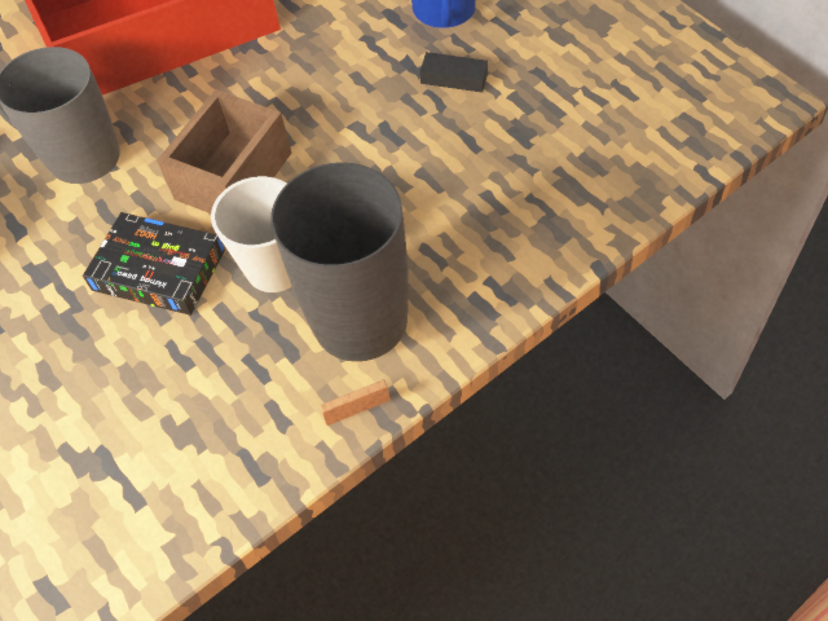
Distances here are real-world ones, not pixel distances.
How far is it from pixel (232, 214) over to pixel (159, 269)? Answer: 7.9 centimetres
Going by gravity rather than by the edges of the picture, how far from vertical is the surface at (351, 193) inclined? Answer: 1°
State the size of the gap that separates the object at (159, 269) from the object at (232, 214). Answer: 2.1 centimetres
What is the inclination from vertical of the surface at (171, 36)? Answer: 0°
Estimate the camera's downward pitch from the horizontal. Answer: 58°
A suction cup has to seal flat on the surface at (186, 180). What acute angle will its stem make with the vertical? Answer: 90°
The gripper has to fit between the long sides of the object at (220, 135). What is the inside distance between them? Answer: 5.4 centimetres
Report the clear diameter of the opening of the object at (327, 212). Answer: 9.0 centimetres
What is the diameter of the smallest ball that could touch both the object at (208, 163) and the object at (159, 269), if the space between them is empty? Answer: 3.0 centimetres
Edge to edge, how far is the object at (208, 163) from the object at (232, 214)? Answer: 2.8 centimetres
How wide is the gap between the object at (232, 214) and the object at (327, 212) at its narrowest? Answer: 1.2 centimetres
